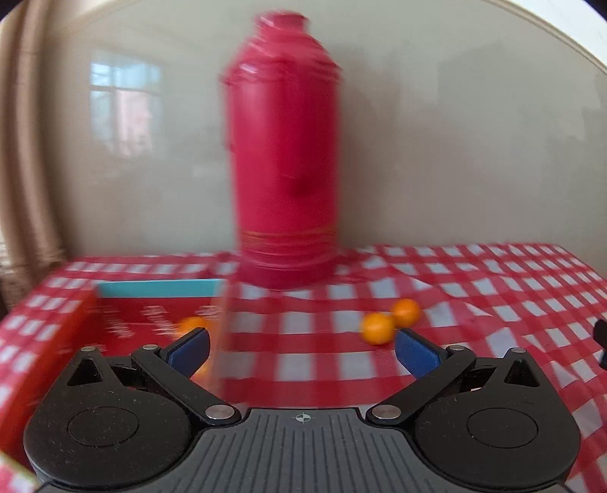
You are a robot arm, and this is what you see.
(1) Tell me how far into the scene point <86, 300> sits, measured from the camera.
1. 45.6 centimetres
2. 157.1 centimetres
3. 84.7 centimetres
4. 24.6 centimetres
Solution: 4. 24.6 centimetres
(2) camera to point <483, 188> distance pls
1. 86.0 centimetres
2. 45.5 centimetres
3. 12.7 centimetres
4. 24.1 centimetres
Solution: 2. 45.5 centimetres
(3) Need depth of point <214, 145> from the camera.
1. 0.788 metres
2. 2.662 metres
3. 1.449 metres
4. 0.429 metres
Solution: 4. 0.429 metres
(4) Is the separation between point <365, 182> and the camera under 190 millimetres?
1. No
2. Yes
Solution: 1. No
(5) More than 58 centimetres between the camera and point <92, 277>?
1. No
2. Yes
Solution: 1. No
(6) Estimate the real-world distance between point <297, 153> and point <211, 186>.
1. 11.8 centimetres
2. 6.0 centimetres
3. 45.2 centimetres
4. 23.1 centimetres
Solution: 4. 23.1 centimetres
